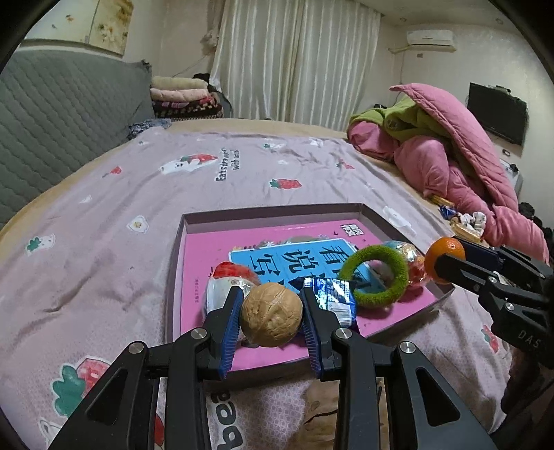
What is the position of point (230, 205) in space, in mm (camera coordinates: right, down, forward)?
(-78, -56, 374)

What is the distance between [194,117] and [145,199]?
161.3 centimetres

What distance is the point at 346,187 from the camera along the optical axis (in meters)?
0.50

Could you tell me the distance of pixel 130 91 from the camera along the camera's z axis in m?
0.89

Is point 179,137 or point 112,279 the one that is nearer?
point 112,279

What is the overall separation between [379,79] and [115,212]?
11.705 feet

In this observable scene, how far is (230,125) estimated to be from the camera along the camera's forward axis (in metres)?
1.14

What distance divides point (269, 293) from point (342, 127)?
10.474 feet

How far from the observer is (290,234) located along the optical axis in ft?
1.03

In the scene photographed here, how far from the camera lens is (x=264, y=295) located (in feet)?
0.33

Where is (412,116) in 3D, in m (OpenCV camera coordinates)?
(0.582, -0.507, 0.653)

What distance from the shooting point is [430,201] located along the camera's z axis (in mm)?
540

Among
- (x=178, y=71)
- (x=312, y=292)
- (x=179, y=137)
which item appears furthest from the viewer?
(x=178, y=71)

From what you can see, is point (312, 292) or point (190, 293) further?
point (190, 293)

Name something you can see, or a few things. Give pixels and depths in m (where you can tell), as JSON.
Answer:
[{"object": "blue snack packet", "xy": [334, 298], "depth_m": 0.176}, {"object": "red-and-white foil egg", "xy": [229, 281]}, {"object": "walnut", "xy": [272, 314], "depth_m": 0.096}, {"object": "shiny foil ball", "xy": [410, 260], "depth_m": 0.203}, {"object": "bed", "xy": [114, 222], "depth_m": 0.276}]

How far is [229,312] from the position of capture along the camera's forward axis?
95 millimetres

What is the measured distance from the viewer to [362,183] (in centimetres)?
53.3

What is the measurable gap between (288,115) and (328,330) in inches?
114.84
